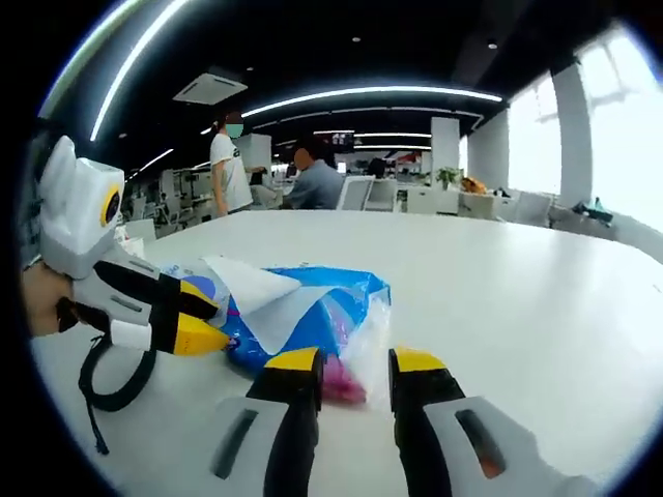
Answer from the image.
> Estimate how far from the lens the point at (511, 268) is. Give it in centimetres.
around 33.0 cm
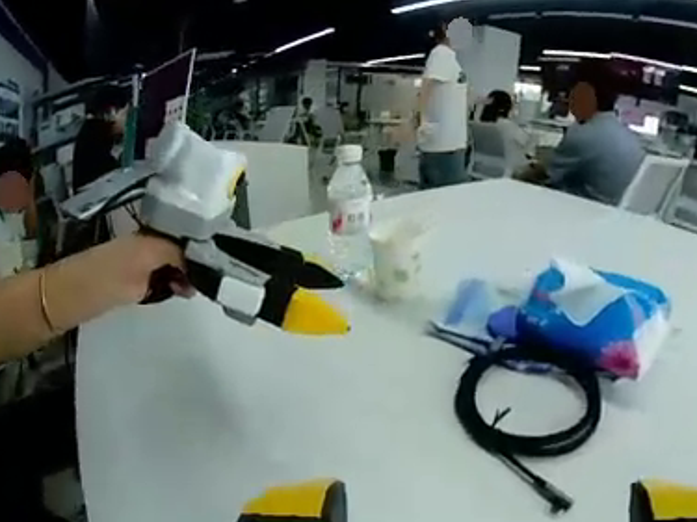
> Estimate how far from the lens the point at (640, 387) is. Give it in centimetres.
around 27.9 cm
